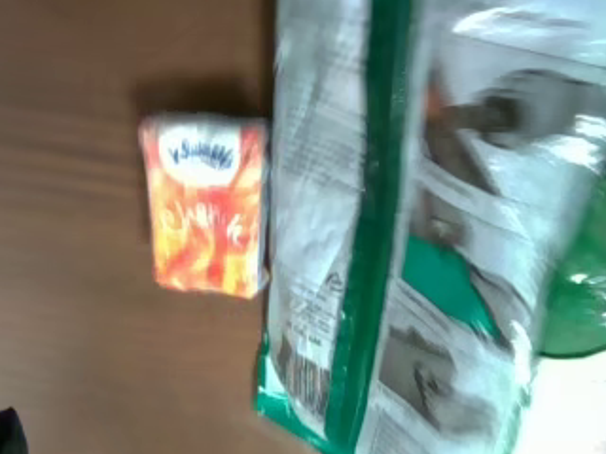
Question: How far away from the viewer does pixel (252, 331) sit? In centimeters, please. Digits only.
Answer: 30.3

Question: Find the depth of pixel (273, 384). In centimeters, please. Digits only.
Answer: 30.7

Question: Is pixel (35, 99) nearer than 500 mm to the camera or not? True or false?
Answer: true

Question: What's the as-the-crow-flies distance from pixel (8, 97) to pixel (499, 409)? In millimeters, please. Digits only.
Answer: 235

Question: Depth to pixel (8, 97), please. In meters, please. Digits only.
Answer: 0.269

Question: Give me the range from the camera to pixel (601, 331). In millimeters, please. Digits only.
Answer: 219

